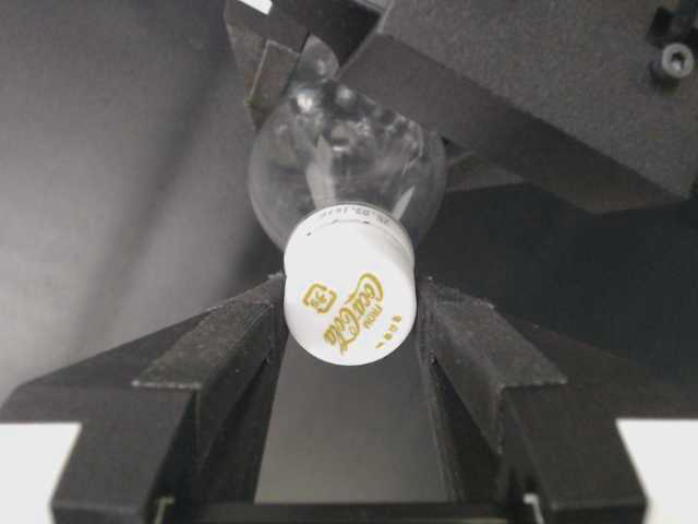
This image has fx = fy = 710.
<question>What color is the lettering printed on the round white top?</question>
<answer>The lettering is a golden yellow.</answer>
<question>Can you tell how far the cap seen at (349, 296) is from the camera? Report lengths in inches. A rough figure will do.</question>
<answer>6</answer>
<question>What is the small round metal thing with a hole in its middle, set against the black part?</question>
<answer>It is the head of a socket screw.</answer>
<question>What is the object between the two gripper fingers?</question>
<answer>It is a clear bottle with its lid facing the camera.</answer>
